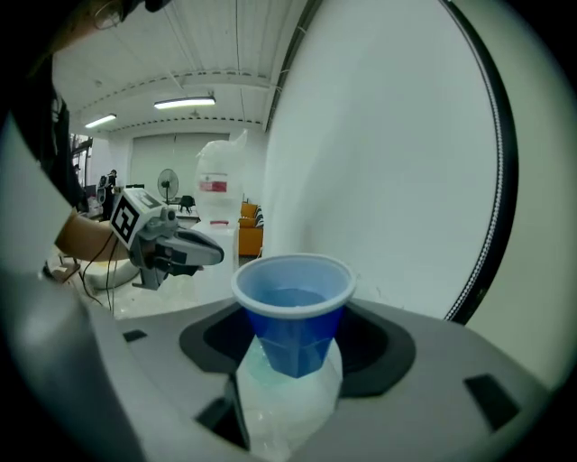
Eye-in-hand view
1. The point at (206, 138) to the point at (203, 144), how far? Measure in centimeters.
20.6
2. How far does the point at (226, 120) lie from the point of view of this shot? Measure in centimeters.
308.7
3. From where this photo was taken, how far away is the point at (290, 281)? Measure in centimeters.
11.7
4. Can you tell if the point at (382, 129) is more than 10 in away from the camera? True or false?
False
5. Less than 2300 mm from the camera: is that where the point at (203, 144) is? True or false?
False
